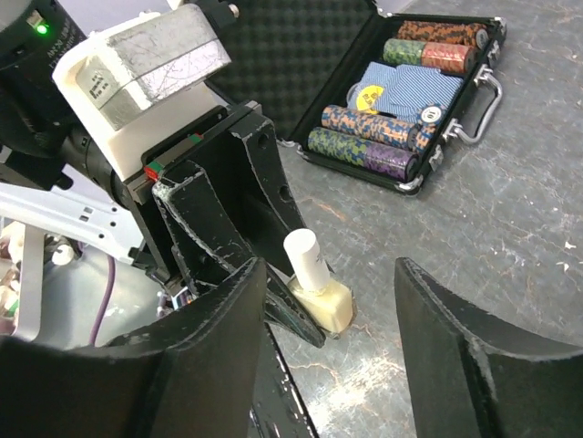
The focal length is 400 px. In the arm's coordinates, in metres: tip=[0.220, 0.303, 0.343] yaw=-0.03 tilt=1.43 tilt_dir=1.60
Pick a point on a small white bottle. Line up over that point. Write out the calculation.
Small white bottle: pixel (324, 296)
Where the gripper would land: (451, 382)
Gap right in the picture ≈ -0.025 m
Gap up in the picture ≈ 0.008 m
Picture right, in the arm's axes = (cos(yaw), sin(yaw)) = (cos(-0.03), sin(-0.03)) = (1.000, -0.030)
Picture up, in the arm's axes = (-sin(yaw), cos(yaw)) = (0.030, 1.000)
Move = gap right × picture right + gap up × picture up = -0.025 × (1.000, -0.030) + 0.008 × (0.030, 1.000) = (-0.025, 0.009) m
New position = tip + move = (0.220, 0.303) + (-0.025, 0.009) = (0.195, 0.312) m
Distance to move = √((-0.025)² + 0.009²) = 0.027 m
Lined up before the move (within 0.02 m)? 0.027 ≥ 0.02, so no
